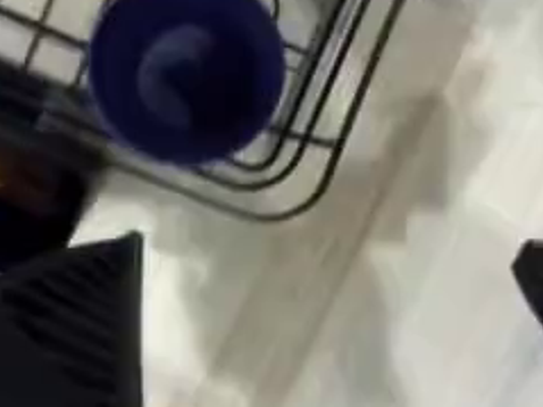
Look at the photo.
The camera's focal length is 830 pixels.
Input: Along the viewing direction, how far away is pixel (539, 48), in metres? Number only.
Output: 0.454
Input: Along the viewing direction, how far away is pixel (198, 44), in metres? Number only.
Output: 0.398
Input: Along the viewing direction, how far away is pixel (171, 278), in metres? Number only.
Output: 0.445
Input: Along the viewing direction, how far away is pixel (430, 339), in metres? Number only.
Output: 0.462
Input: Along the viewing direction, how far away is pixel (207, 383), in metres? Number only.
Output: 0.452
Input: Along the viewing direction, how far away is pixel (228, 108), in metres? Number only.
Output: 0.402
